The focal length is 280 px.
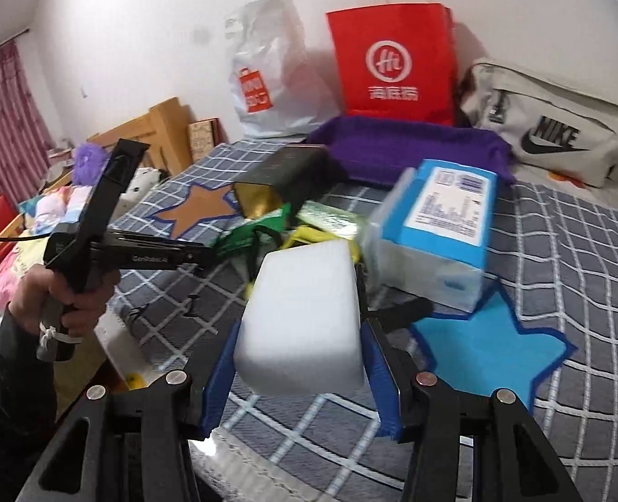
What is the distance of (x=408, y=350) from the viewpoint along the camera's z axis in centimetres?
19.2

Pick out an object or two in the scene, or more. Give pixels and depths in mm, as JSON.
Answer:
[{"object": "white foam block", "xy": [303, 321], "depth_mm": 108}, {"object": "blue-labelled tissue pack", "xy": [438, 239], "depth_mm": 199}]

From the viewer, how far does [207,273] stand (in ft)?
0.976

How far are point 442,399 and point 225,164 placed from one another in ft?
1.873

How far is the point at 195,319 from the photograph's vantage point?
25.2cm

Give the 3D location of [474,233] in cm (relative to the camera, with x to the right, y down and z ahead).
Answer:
(13.1, -1.4, 19.5)

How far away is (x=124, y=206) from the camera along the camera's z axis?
1.056 meters

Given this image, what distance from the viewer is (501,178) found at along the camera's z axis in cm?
26.7

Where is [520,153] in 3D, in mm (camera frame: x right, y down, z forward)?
(369, -170, 364)

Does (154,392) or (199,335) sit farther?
(199,335)

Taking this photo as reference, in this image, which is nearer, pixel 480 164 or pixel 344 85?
pixel 480 164

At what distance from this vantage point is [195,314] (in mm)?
258

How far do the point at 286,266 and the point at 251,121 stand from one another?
57.1 centimetres

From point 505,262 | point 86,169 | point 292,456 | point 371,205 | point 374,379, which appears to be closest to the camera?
point 374,379

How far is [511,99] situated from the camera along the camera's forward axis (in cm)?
33.3

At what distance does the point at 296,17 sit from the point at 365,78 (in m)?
0.197

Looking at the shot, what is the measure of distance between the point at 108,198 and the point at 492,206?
0.332 metres

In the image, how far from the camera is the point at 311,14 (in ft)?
1.653
